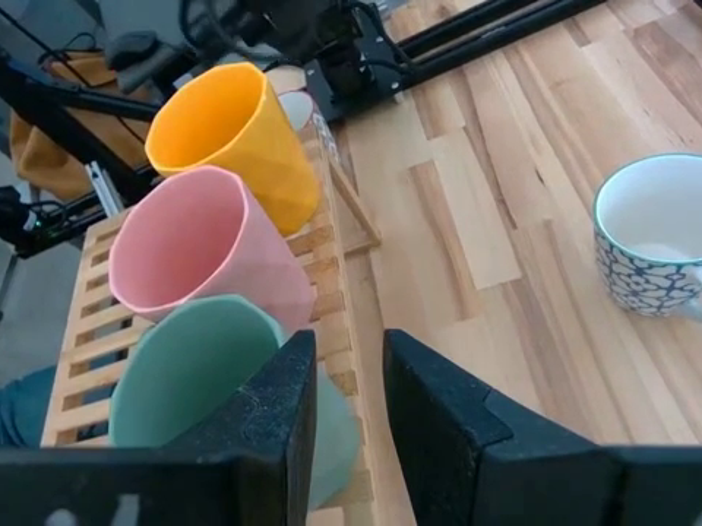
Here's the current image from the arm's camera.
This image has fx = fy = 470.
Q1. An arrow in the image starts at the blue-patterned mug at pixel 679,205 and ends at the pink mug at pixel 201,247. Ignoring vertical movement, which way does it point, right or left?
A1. left

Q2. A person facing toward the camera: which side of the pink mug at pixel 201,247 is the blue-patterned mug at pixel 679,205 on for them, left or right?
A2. left

